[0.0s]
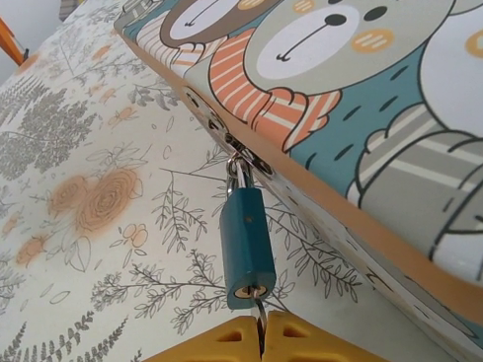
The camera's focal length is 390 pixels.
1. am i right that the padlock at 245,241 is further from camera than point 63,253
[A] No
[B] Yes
A
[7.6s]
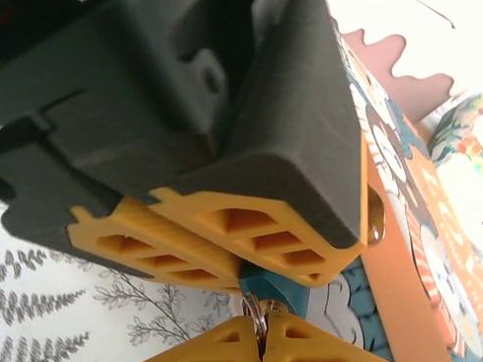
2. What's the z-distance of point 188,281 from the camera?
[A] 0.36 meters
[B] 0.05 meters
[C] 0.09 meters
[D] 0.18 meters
C
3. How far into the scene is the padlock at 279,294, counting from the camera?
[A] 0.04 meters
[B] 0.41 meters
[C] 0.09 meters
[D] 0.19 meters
C
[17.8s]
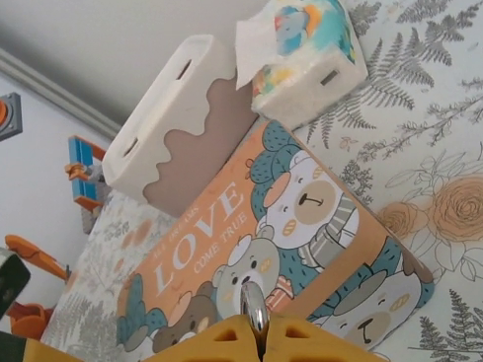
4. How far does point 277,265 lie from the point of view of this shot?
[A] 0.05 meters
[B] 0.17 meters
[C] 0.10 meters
B
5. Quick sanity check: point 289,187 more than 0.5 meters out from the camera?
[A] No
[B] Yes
A
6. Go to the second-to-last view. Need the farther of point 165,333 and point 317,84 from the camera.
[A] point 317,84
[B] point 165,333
B
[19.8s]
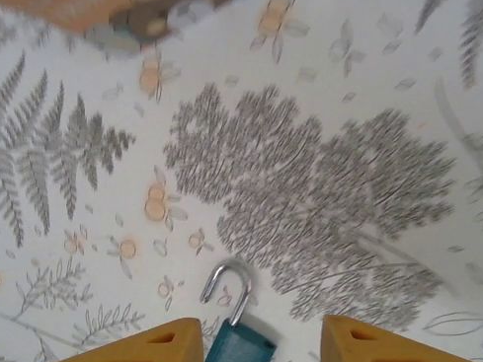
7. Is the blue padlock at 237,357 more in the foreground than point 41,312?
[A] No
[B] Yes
B
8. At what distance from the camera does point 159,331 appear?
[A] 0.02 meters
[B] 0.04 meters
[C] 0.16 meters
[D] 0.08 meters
D
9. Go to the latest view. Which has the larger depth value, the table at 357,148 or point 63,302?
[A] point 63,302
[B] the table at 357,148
A
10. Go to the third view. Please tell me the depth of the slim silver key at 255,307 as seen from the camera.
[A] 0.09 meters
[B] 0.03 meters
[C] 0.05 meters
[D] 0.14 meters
A
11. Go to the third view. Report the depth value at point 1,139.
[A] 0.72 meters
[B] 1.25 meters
A
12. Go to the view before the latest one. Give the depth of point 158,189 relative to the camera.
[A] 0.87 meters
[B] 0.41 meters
B
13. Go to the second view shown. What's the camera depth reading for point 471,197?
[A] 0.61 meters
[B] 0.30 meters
B
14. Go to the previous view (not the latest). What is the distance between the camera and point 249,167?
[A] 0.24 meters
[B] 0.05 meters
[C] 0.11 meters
A
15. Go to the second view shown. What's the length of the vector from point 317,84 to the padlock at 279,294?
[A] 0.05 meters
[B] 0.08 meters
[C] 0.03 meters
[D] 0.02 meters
A
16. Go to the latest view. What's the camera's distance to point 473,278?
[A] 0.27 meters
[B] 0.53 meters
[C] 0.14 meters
C
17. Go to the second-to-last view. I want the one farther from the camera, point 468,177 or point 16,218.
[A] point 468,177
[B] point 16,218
B
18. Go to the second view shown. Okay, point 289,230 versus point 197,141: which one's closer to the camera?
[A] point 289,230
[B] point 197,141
B
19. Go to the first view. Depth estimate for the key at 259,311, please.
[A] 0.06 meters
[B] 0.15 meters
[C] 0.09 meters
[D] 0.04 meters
C
